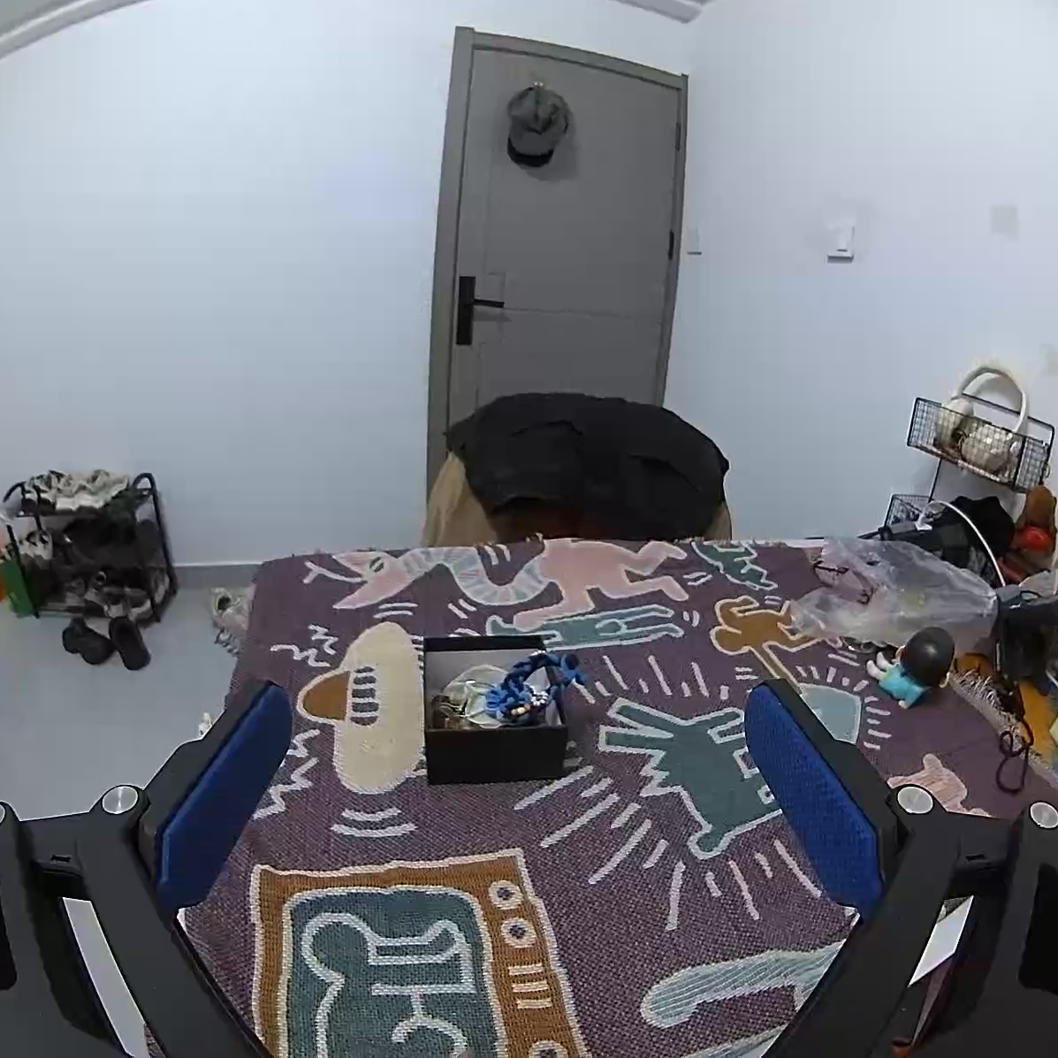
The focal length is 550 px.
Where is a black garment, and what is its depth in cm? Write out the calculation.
Position in the image: (635, 469)
Opposite edges: (450, 449), (722, 480)
Size in pixels = sqrt((722 - 450)**2 + (480 - 449)**2) = 274 px
True size ~ 47.9 cm
Depth = focal length * true size / size in pixels = 550 * 47.9 / 274 = 96.1 cm
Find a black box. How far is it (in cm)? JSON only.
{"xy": [498, 752], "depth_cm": 36.9}
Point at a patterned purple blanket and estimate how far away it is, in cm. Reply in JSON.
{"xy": [635, 904], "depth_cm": 28.5}
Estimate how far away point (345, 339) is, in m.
1.67
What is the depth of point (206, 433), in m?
1.66
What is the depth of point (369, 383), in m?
1.75
